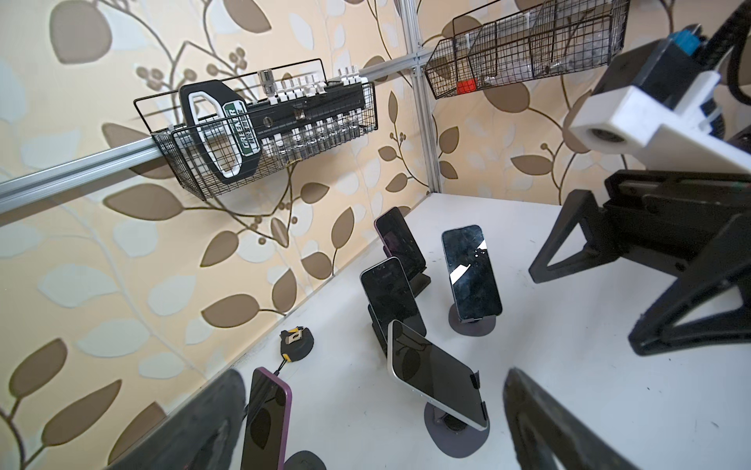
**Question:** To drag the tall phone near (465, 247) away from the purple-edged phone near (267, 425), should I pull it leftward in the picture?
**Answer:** no

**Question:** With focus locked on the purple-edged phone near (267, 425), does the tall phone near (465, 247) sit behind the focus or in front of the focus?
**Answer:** behind the focus

